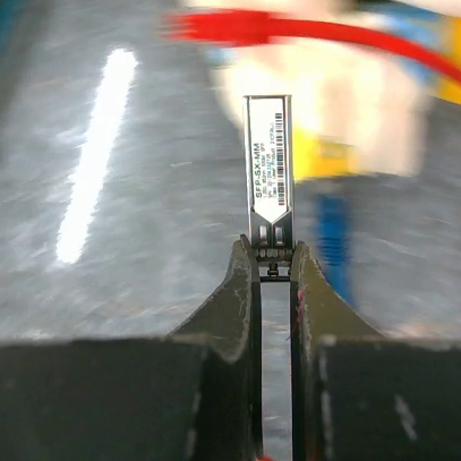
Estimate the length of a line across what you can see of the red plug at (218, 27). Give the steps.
Physical span ~ 1.1 cm
Opposite edges: (218, 10), (218, 44)
Apparent span = 44 - 10 = 34 px
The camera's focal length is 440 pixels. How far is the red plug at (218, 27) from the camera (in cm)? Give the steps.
Distance from the camera = focal length * physical span / apparent span = 440 * 1.1 / 34 = 14.2 cm
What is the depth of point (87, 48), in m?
0.203
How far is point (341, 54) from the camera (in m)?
0.165
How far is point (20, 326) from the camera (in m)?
0.244
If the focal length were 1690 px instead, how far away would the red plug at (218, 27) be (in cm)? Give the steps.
Distance from the camera = focal length * physical span / apparent span = 1690 * 1.1 / 34 = 54.7 cm
